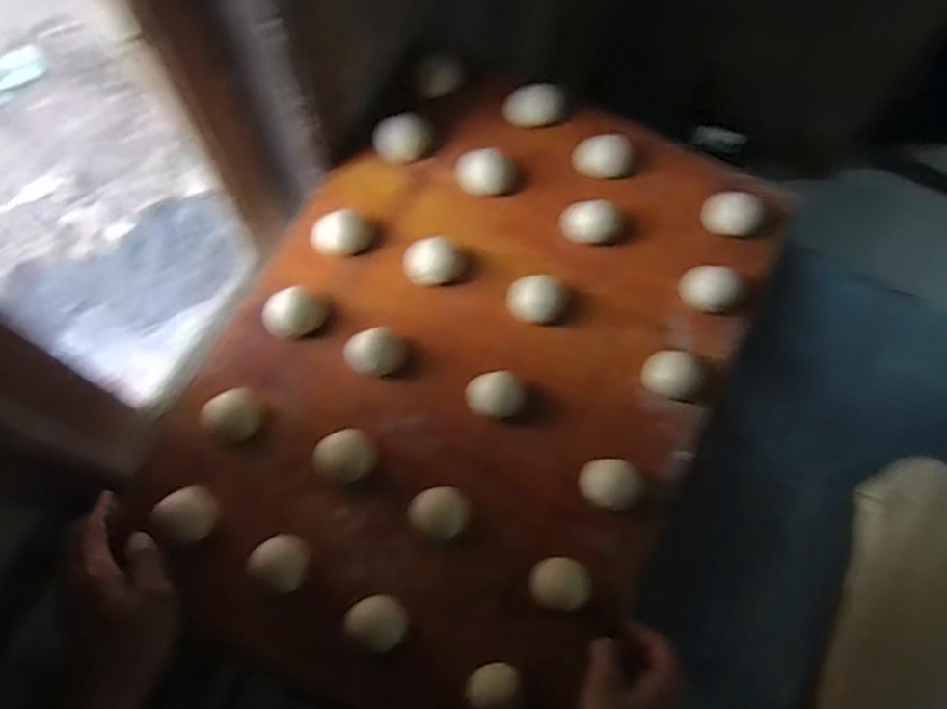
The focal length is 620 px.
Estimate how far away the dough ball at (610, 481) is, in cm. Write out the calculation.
Edges: (577, 484), (644, 484)
Physical size ~ 5.8 cm
Size in the image = 644 - 577 = 67 px
Depth = focal length * physical size / size in the image = 620 * 5.8 / 67 = 53.7 cm
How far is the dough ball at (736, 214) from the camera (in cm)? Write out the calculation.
Edges: (700, 215), (765, 215)
Physical size ~ 6.4 cm
Size in the image = 765 - 700 = 65 px
Depth = focal length * physical size / size in the image = 620 * 6.4 / 65 = 61.0 cm
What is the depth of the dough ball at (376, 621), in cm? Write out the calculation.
Edges: (343, 624), (408, 624)
Physical size ~ 5.3 cm
Size in the image = 408 - 343 = 65 px
Depth = focal length * physical size / size in the image = 620 * 5.3 / 65 = 50.6 cm
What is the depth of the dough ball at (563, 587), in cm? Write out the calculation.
Edges: (528, 584), (591, 584)
Physical size ~ 5.3 cm
Size in the image = 591 - 528 = 63 px
Depth = focal length * physical size / size in the image = 620 * 5.3 / 63 = 52.2 cm
